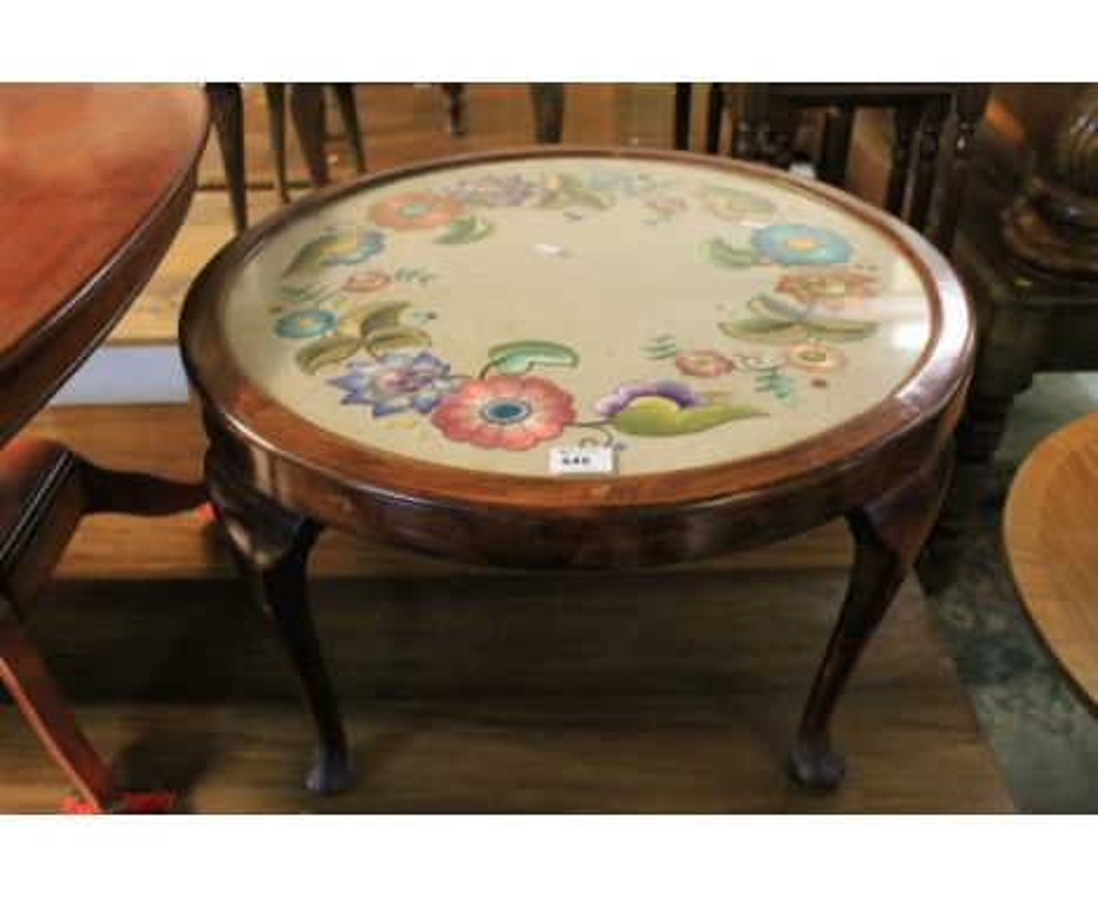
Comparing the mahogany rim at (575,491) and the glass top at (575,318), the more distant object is the glass top.
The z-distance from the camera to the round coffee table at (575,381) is 1.31 m.
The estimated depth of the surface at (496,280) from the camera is 1.46 m.
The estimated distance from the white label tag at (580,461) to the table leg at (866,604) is 0.32 m.
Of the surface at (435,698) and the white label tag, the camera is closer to the white label tag.
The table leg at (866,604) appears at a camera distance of 1.37 m.
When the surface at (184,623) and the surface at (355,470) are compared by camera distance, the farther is the surface at (184,623).
